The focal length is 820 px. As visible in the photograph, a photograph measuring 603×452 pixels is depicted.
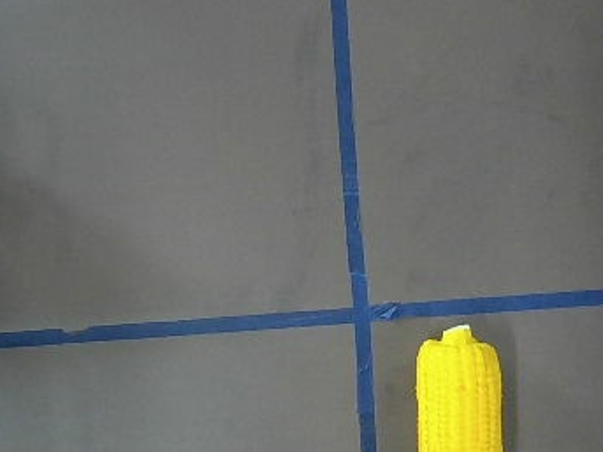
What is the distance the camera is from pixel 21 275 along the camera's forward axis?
0.513 m

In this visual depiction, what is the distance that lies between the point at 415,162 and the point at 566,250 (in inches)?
4.30

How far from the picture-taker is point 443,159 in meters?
0.518

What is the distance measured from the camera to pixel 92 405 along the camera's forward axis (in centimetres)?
50.8

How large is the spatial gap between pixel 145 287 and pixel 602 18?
33.0 centimetres

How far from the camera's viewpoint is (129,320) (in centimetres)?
51.1

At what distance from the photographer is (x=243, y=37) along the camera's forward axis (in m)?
0.522

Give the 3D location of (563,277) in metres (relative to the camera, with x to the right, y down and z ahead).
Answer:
(0.164, 0.032, 0.515)

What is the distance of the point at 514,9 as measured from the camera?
1.719ft

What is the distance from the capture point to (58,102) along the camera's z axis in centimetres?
51.9

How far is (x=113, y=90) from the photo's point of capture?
52.0 centimetres

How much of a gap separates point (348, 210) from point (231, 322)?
4.03 inches

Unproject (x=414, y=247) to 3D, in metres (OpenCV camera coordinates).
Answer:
(0.070, 0.013, 0.515)

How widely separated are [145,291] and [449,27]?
251mm

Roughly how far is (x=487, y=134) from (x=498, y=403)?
0.166 m

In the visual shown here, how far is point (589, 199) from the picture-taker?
51.7cm

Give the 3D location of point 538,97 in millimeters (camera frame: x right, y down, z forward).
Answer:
(147, -79, 521)

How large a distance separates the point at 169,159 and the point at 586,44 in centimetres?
26.8
